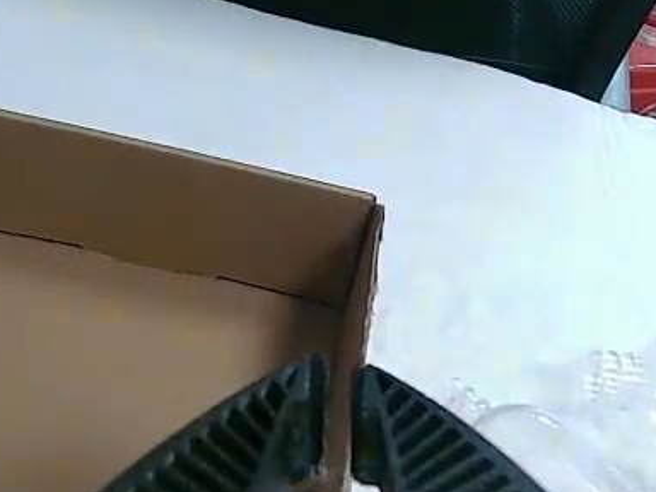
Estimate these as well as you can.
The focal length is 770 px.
1. Judging by depth only, is the spot at (395, 347) nearer to the viewer than the spot at (419, 142)? Format: JSON
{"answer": true}
2. Relative to the camera, is the spot at (477, 480) nearer than the spot at (296, 255)? Format: JSON
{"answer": true}
3. closer one? the spot at (395, 11) / the spot at (185, 402)
Format: JSON
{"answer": "spot at (185, 402)"}
4. For this image, is the spot at (573, 446) less than 60 centimeters away from the camera? Format: JSON
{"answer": true}
